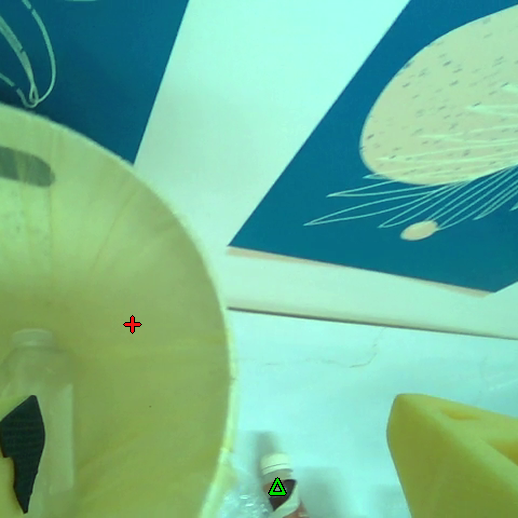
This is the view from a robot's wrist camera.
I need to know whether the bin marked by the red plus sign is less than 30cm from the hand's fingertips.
yep

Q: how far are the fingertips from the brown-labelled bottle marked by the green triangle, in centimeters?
41.1cm

